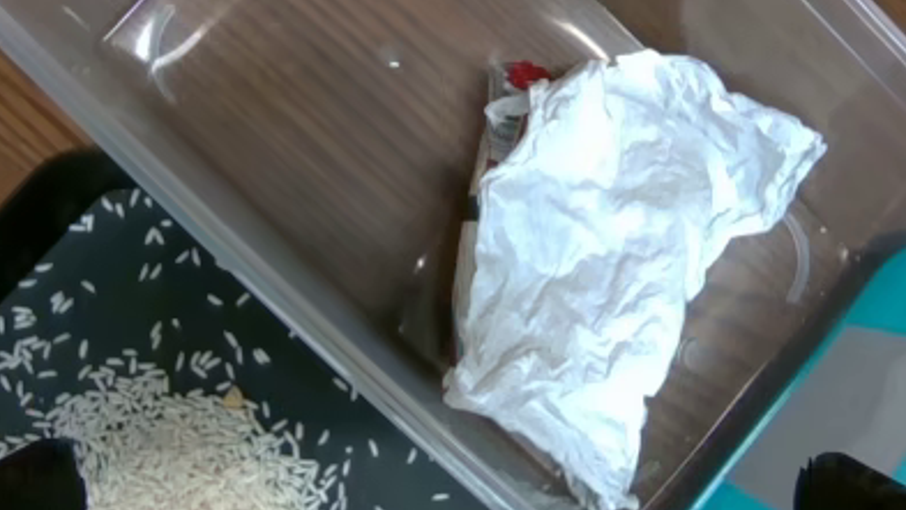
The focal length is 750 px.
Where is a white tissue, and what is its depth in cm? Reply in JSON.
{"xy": [658, 167], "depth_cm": 27.6}
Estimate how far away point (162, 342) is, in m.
0.284
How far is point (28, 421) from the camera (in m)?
0.276
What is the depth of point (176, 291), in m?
0.286
